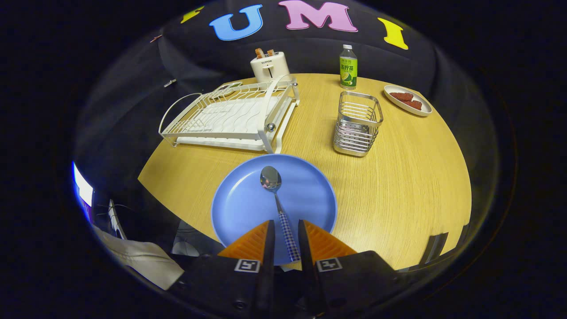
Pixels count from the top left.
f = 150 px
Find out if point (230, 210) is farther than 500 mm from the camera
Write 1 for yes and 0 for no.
0
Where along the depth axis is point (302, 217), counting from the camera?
around 19.7 cm
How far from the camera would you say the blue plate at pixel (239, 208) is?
around 22.1 cm
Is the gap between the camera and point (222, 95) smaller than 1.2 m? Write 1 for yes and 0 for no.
1
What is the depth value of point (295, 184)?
around 23.0 cm
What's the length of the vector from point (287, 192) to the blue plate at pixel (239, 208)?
around 8.6 cm
